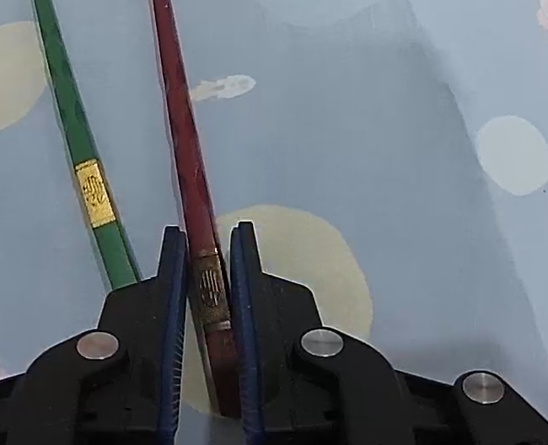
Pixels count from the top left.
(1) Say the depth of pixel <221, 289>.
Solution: It's about 0.117m away.
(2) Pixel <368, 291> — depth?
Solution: Somewhere near 0.122m.
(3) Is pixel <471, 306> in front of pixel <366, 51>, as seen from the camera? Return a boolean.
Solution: True
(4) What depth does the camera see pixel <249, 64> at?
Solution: About 0.150m.
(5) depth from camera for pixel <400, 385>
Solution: About 0.071m from the camera.
